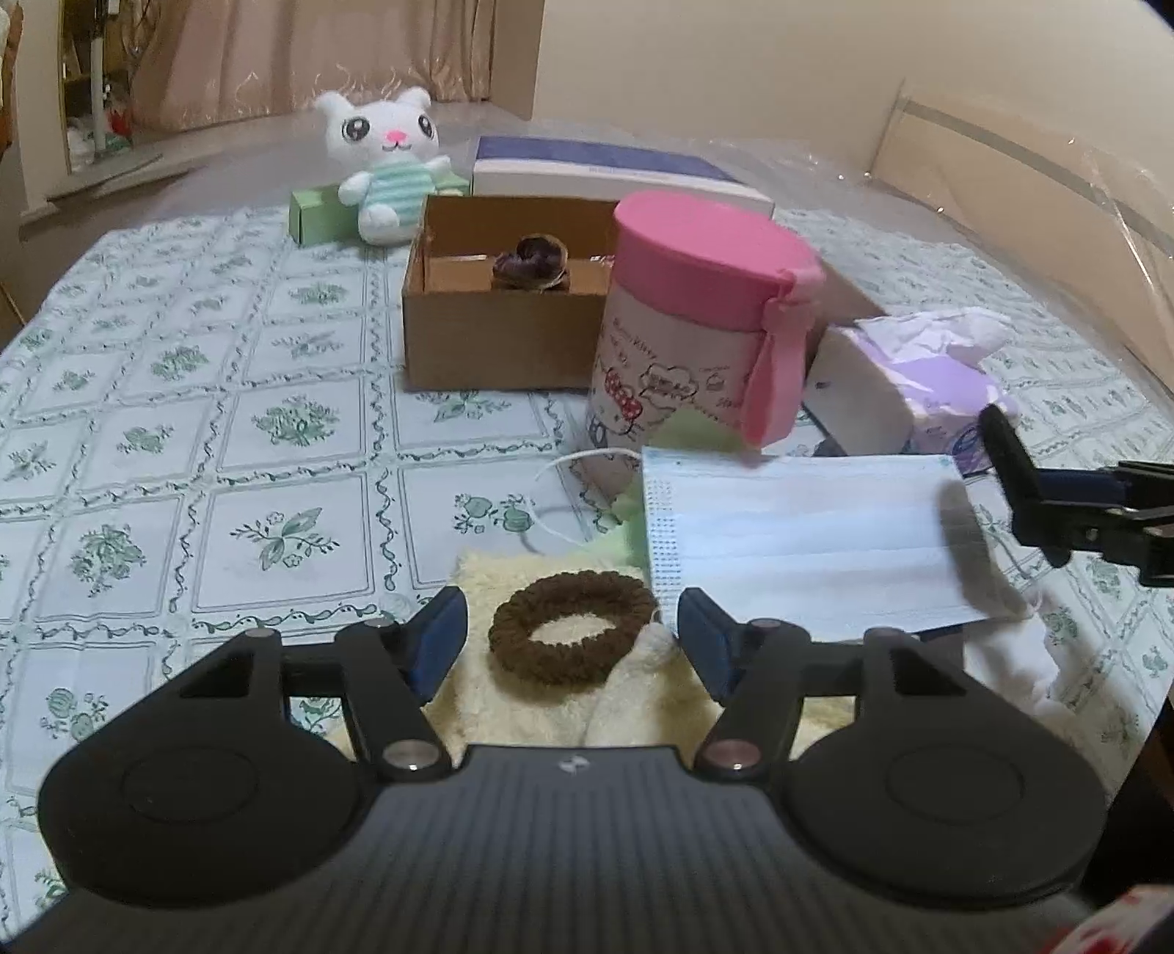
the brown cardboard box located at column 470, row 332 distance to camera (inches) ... 11.5
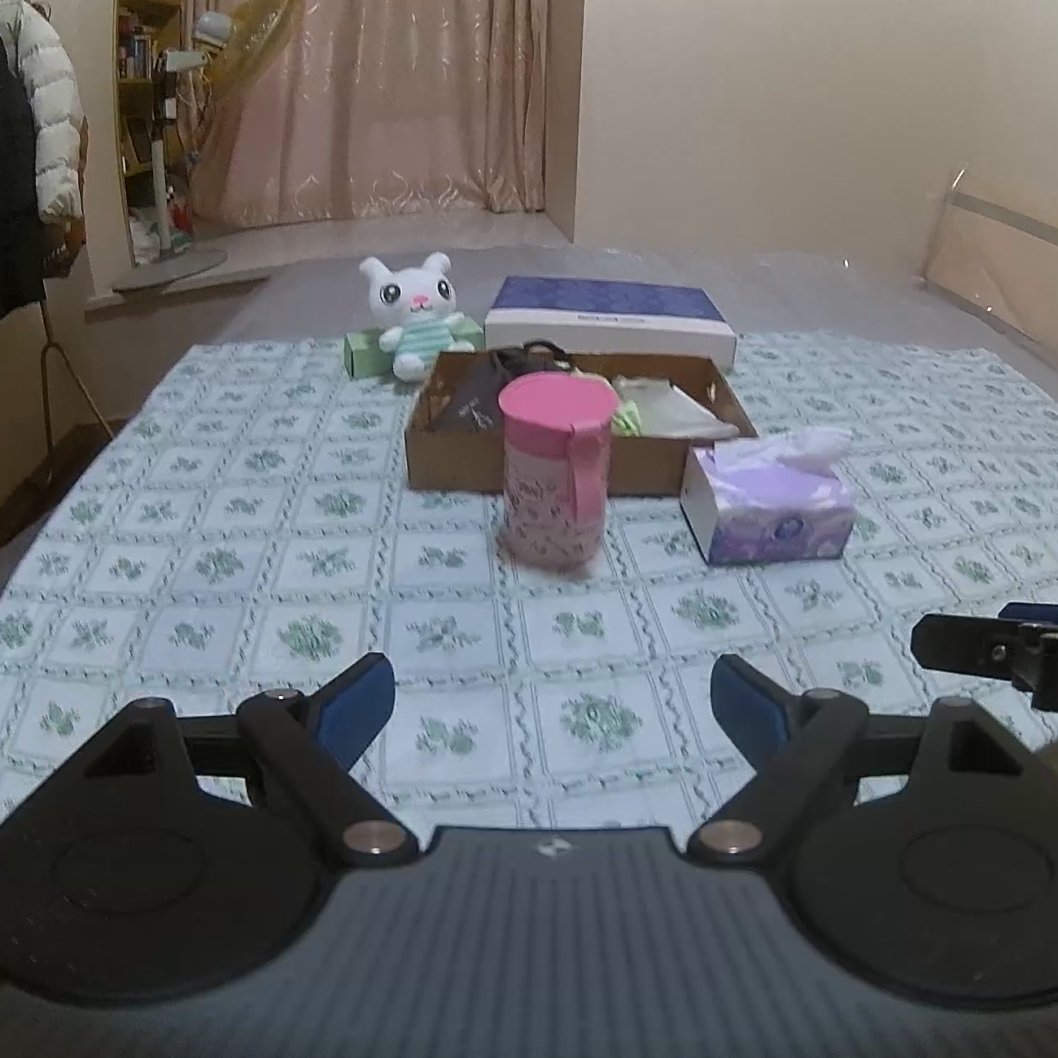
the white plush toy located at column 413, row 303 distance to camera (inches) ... 28.9
